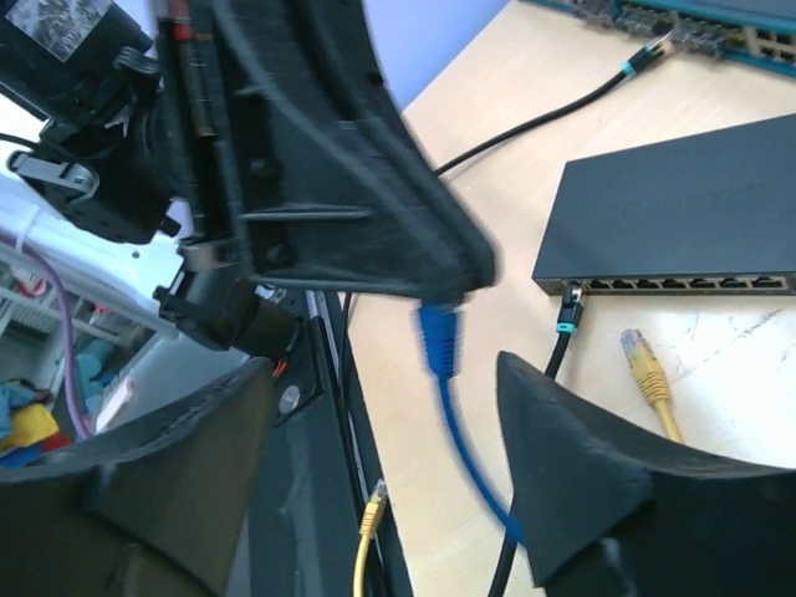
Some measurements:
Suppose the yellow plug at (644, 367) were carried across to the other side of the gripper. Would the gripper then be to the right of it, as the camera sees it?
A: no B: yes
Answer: B: yes
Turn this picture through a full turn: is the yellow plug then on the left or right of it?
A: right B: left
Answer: A: right
